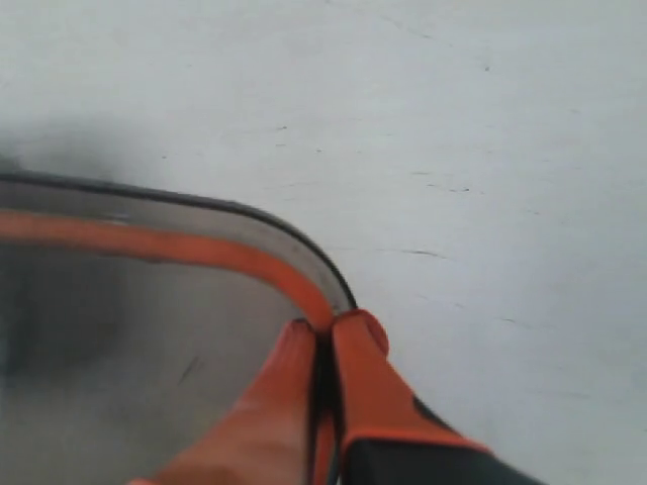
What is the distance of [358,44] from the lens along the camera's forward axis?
272mm

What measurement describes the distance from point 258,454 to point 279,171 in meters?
0.215

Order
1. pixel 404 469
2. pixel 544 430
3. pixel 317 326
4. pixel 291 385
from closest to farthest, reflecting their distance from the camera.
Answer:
pixel 404 469, pixel 291 385, pixel 317 326, pixel 544 430

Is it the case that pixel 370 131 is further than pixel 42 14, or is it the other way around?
pixel 42 14

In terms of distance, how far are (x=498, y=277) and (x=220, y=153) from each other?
6.38 inches

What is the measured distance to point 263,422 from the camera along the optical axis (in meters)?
0.074

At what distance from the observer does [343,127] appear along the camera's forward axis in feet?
0.884

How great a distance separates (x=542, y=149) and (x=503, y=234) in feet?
0.158

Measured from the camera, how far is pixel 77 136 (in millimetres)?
289

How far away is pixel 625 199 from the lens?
249 millimetres

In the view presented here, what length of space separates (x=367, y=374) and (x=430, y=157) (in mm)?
191

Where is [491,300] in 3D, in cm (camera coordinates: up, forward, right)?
(-4.0, 25.3, 8.6)

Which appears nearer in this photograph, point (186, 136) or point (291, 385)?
point (291, 385)

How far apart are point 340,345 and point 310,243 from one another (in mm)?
170

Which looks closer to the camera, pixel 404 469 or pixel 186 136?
pixel 404 469

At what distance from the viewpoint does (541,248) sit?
0.252m

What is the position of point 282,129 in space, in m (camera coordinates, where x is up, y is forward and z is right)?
(0.050, 0.274, -0.022)

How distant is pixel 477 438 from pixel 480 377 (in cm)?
2.9

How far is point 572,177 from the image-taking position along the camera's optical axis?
0.253 metres

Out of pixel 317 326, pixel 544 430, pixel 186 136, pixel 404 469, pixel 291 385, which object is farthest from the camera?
pixel 186 136

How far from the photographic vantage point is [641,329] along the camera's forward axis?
9.56 inches

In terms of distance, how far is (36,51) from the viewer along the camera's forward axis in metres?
0.297

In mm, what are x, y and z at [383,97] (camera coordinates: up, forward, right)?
(66, 268, 33)
